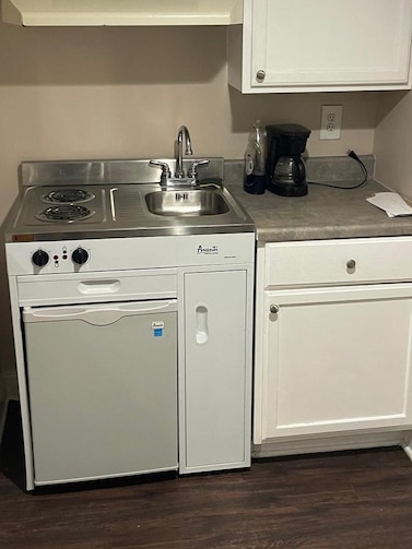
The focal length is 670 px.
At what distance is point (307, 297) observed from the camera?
233 centimetres

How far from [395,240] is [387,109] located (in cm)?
67

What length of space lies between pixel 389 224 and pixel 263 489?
1046 mm

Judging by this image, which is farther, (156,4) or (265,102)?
(265,102)

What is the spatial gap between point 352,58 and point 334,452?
4.91 feet

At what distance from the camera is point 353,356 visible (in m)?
2.45

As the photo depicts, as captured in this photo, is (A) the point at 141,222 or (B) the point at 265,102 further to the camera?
(B) the point at 265,102

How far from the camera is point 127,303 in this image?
2.22 metres

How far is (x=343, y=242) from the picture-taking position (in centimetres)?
228

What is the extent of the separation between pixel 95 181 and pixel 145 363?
81 cm

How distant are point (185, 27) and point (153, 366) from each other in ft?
4.26

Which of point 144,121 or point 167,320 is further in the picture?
point 144,121

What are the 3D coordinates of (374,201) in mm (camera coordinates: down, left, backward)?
(-277, -636, -2497)

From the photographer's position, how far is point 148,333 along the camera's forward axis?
7.43 ft

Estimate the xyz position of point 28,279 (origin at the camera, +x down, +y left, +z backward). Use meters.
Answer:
(0.01, 0.56, -2.14)

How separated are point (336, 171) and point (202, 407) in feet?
3.74

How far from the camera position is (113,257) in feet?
7.08

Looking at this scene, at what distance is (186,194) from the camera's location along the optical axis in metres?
2.61

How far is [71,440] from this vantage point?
2.36 m

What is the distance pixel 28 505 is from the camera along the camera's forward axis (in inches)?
94.1

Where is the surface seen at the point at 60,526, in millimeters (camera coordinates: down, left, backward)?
(828, 478, -2306)
